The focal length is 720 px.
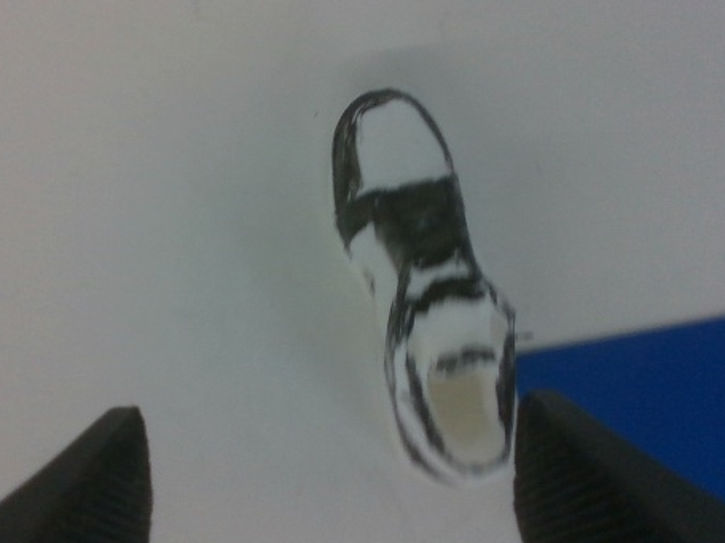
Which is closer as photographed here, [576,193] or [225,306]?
[225,306]

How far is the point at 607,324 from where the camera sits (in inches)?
13.14

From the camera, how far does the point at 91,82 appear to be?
314 millimetres

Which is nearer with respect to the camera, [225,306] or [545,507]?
[545,507]

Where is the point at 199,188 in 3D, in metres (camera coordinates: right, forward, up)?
(-0.072, 0.316, 0.037)

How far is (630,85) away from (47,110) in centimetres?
26.6

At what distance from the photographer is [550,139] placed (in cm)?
33.9

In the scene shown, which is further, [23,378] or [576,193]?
[576,193]

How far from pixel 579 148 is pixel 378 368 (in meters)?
0.138

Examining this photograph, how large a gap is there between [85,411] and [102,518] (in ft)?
0.730

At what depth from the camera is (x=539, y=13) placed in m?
0.345

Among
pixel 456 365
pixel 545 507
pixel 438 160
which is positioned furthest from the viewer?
pixel 438 160

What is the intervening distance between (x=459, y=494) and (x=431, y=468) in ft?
0.159

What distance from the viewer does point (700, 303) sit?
0.341m

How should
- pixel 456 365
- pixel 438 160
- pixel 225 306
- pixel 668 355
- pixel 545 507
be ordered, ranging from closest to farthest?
pixel 545 507 → pixel 456 365 → pixel 438 160 → pixel 225 306 → pixel 668 355

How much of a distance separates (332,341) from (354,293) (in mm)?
23

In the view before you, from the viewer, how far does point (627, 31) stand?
1.147ft

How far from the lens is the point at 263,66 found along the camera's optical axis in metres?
0.326

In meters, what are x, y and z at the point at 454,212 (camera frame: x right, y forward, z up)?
(0.035, 0.275, 0.022)

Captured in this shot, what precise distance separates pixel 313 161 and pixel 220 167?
41 millimetres

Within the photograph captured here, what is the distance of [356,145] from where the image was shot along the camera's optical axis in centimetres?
29.3

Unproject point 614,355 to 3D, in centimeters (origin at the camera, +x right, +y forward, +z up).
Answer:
(11.3, 33.3, -3.8)

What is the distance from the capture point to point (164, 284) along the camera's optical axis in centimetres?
31.0
